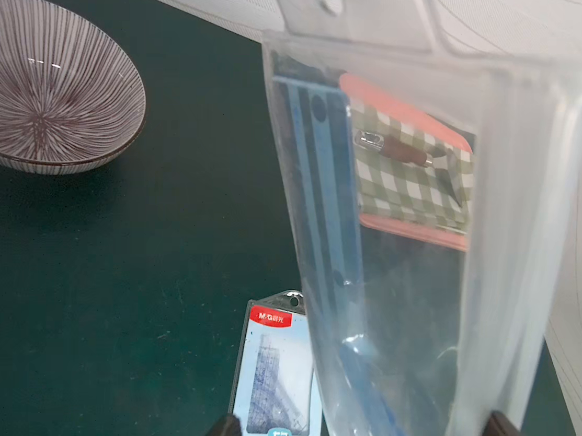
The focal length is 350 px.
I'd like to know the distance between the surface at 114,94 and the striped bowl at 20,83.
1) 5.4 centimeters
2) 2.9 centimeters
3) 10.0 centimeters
1) 5.4 centimeters
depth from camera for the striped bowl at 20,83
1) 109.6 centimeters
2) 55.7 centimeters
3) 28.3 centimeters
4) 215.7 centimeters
3) 28.3 centimeters
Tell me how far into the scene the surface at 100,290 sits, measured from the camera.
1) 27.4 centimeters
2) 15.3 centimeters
1) 27.4 centimeters
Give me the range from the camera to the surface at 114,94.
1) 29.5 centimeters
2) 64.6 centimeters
1) 29.5 centimeters
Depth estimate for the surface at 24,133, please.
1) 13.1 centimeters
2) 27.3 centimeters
2) 27.3 centimeters
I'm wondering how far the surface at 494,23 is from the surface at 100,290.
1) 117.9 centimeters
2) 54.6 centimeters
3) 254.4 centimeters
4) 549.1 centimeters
2) 54.6 centimeters
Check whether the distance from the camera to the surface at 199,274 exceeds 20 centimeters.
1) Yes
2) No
1) Yes
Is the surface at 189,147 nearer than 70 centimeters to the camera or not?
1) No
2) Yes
2) Yes
